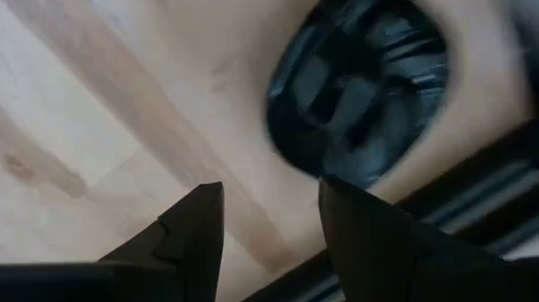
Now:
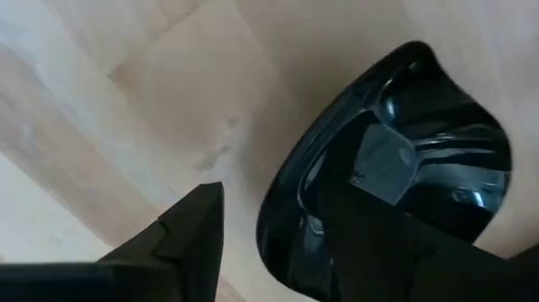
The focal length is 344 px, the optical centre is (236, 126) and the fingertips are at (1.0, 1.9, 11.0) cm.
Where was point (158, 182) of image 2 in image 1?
[180, 84]
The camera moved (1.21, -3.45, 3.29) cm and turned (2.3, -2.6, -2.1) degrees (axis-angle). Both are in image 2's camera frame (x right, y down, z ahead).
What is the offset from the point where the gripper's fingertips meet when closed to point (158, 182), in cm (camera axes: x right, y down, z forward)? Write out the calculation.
Same point in image 1: (180, 84)
Lens distortion: small
Without the rotation = (180, 84) rotated by (-2.3, 2.6, 2.1) degrees = (197, 96)
Disparity in y = 96 − 182 = -86 px
Pixels from centre = 96 − 126 = -30 px
Depth = (focal length × move down − pixels from centre × move ahead) / disparity = (344 × (-3.45) − (-30) × 3.29) / (-86) = (-1186.8 − (-98.7)) / (-86) = -1088.1 / (-86) = 12.7 cm
Right of the camera = (x − centre x) × depth / focal length = (158 − 236) × 12.7 / 344 = -2.9 cm
Down from the camera = (y − centre y) × depth / focal length = (182 − 126) × 12.7 / 344 = 2.1 cm
Offset = (right, down, depth) − fingertips = (-2.9, 2.1, 12.7) − (1.0, 1.9, 11.0) = (-3.9, 0.2, 1.7) cm
Would the fingertips close on that exact spot? no
